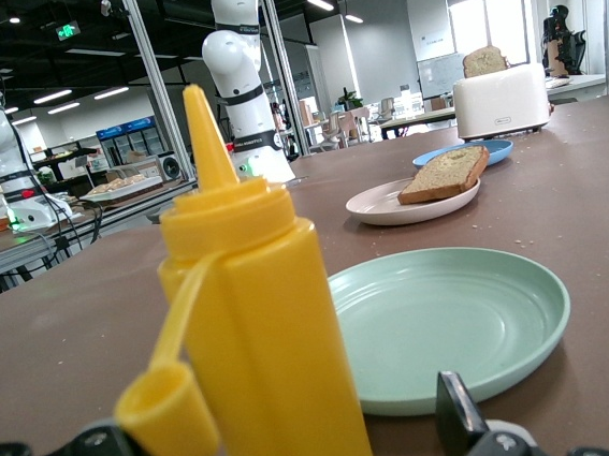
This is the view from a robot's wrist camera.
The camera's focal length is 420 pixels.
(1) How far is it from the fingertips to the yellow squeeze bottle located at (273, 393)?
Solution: 6.0 cm
